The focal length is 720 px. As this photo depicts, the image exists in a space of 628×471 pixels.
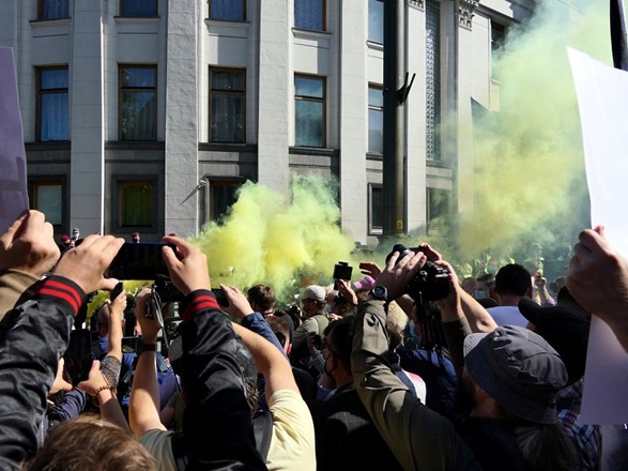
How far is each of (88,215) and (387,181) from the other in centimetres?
871

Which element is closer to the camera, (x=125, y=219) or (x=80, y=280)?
(x=80, y=280)

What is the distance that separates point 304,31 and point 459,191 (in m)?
8.23

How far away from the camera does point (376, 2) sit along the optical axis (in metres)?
23.3

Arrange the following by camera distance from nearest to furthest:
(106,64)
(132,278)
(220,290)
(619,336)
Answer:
(619,336)
(132,278)
(220,290)
(106,64)

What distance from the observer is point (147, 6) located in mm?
20789

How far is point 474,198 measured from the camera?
83.5ft

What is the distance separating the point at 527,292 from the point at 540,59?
2059 centimetres

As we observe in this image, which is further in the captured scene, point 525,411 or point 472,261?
point 472,261

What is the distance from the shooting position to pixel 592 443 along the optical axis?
2.81 m

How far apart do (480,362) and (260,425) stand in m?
0.81

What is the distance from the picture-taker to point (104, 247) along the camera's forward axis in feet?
6.08

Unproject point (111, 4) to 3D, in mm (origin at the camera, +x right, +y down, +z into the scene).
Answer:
(-5782, -6593, 20387)

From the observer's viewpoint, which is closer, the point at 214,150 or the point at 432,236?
the point at 214,150

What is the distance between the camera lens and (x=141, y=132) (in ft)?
68.2

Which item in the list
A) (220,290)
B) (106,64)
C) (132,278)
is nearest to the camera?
(132,278)

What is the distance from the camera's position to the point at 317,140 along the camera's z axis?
72.7ft

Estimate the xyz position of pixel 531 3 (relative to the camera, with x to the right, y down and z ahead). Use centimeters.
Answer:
(888, -947, 2966)

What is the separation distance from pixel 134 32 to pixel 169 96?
84.5 inches

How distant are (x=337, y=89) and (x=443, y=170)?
5.58 meters

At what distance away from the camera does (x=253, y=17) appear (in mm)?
21206

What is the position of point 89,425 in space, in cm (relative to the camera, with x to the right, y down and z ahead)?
(-50, 42, 158)

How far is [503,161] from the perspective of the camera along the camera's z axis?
24478 mm
